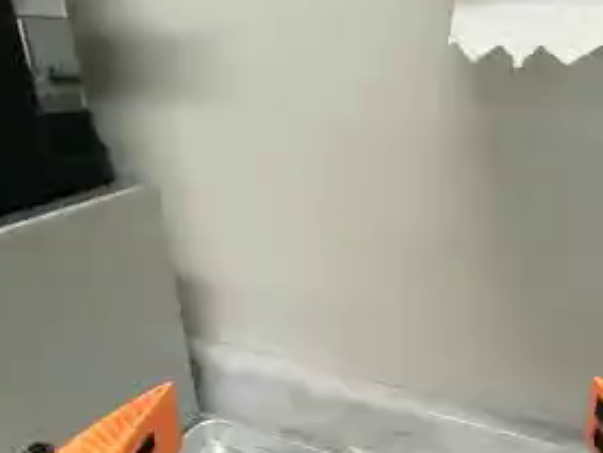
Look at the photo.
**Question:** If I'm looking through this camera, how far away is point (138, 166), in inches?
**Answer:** ~25.6 in.

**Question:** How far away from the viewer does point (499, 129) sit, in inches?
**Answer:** ~16.7 in.

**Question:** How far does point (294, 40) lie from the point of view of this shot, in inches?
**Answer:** ~19.6 in.

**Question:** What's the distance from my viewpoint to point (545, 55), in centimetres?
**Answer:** ~39.1 cm.

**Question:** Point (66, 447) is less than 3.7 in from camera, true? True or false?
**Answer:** False.

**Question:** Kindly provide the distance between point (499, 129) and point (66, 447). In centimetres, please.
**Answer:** ~38.5 cm.

